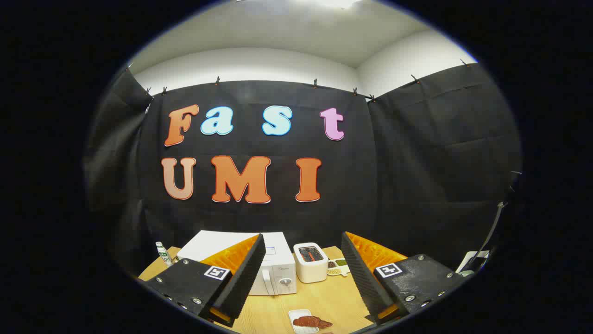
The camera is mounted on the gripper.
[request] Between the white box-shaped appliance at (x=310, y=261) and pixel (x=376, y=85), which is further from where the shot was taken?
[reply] pixel (x=376, y=85)
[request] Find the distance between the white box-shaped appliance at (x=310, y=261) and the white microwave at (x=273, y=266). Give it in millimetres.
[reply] about 181 mm
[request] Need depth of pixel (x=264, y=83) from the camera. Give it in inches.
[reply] about 33.4 in
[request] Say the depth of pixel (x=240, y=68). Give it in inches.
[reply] about 37.5 in
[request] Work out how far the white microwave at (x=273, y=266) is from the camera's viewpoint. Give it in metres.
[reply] about 0.355 m
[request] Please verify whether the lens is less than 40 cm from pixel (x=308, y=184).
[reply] no
